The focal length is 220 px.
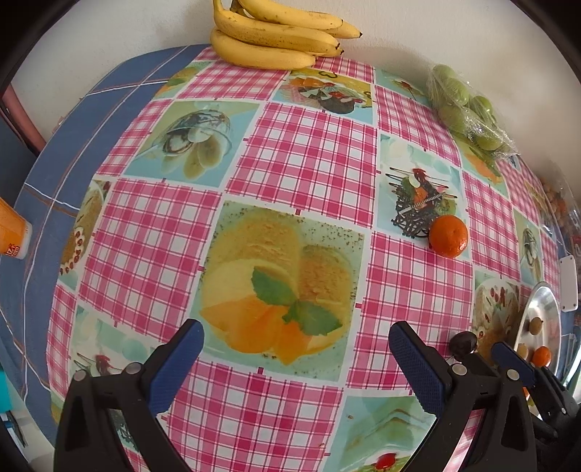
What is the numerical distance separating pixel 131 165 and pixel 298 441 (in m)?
0.29

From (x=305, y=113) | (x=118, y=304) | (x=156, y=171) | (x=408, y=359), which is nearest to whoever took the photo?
(x=408, y=359)

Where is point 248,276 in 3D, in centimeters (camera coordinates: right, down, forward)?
(-3.2, 1.5, 15.4)

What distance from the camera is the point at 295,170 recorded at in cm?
18.1

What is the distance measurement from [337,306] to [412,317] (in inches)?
2.59

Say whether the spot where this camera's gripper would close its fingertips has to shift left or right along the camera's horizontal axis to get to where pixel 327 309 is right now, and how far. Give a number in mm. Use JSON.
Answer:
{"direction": "right", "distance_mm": 23}

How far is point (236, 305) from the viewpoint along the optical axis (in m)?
0.15

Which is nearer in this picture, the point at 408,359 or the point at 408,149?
the point at 408,359

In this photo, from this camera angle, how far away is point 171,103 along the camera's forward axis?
0.19 m

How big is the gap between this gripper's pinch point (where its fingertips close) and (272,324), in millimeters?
25

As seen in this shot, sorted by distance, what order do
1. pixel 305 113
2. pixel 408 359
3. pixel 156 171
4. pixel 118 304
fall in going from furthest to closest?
pixel 305 113
pixel 156 171
pixel 118 304
pixel 408 359

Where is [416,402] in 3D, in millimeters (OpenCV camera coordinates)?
(103, 124, 137)

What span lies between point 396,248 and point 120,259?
9.14 inches

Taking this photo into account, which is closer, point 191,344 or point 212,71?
point 191,344

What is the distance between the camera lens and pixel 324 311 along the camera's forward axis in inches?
6.01

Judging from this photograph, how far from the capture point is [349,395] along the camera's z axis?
0.14m

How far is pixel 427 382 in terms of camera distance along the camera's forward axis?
6.6 centimetres

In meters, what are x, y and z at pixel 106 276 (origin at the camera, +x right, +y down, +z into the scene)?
(-0.160, 0.018, 0.140)

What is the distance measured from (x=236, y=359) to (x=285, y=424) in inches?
2.41

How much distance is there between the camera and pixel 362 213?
0.18 m

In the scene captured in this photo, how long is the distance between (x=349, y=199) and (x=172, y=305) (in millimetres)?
162

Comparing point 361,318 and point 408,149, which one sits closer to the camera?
point 361,318

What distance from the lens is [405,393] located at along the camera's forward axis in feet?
0.46

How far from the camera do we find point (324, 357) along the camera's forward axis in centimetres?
14.4

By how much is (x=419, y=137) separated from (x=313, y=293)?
226 millimetres

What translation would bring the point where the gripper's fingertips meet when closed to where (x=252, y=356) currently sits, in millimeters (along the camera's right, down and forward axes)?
(-28, 34, 9)

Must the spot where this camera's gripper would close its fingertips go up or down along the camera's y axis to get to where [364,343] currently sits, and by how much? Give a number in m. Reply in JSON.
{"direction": "down", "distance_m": 0.029}
